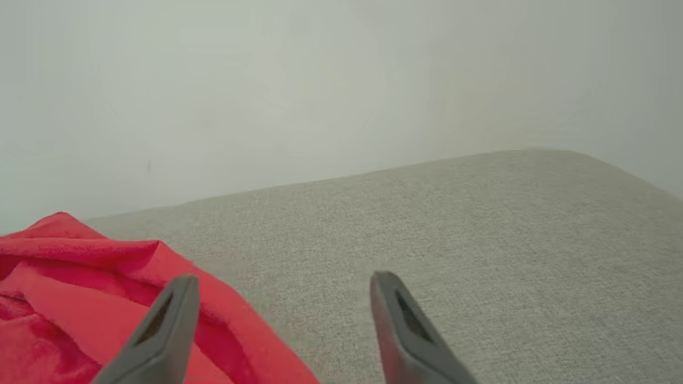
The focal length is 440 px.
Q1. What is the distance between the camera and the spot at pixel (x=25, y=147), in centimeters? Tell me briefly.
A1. Roughly 53.6 cm.

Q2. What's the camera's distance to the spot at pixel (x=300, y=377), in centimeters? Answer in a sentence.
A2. The spot at pixel (x=300, y=377) sits about 18.7 cm away.

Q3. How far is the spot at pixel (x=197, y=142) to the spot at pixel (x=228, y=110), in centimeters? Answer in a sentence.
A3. That's roughly 5.9 cm.

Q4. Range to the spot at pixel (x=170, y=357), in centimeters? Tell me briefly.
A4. Depth: 8.3 cm.

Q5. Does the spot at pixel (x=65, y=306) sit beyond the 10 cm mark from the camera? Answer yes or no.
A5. yes

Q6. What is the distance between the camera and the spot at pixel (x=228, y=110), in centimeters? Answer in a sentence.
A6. It's about 56.6 cm away.

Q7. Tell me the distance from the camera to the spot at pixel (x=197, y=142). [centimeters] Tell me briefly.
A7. About 57.2 cm from the camera.

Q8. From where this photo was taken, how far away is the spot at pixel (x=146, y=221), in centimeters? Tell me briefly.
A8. Approximately 39.3 cm.

